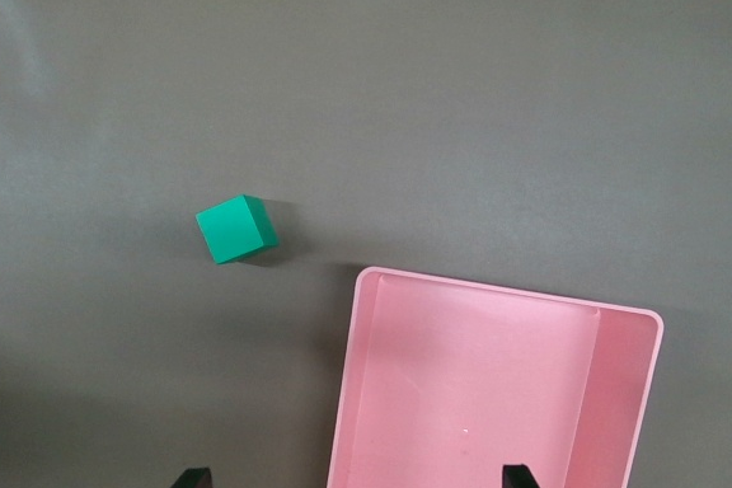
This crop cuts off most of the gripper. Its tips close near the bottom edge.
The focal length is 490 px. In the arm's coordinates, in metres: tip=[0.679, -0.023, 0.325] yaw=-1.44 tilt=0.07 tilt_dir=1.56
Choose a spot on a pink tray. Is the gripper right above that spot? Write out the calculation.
Pink tray: at (470, 378)
Going straight down, the gripper lands at: (400, 319)
Gap right in the image ~ 0.070 m
Gap up in the image ~ -0.059 m
Image right, in the arm's axes = (cos(yaw), sin(yaw)) = (cos(-1.44), sin(-1.44)) = (0.130, -0.991)
Image up, in the arm's axes = (-sin(yaw), cos(yaw)) = (0.991, 0.130)
Move = gap right * image right + gap up * image up = 0.070 * (0.130, -0.991) + (-0.059) * (0.991, 0.130) = (-0.049, -0.077) m
New position = tip + move = (0.679, -0.023) + (-0.049, -0.077) = (0.630, -0.100) m
Distance to move = sqrt((-0.049)**2 + (-0.077)**2) = 0.091 m
Lined up (within 0.02 m)? 0.091 >= 0.02, so no
